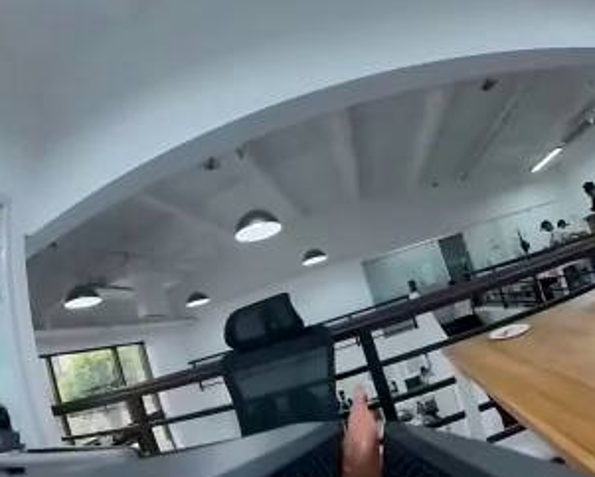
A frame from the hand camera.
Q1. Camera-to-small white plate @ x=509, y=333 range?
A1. I'd say 0.86 metres.

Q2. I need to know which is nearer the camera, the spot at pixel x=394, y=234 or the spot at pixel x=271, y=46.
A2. The spot at pixel x=271, y=46 is closer.

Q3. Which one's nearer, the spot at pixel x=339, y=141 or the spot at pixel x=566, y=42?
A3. The spot at pixel x=566, y=42 is in front.

